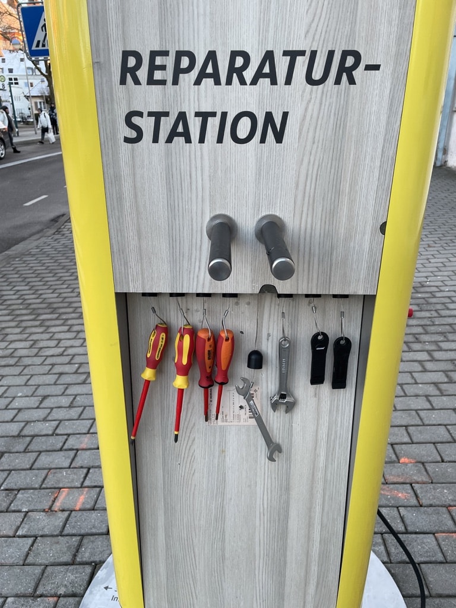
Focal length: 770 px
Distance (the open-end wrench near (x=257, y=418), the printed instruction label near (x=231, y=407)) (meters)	0.06
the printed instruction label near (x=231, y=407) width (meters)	0.10
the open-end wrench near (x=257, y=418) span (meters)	0.17
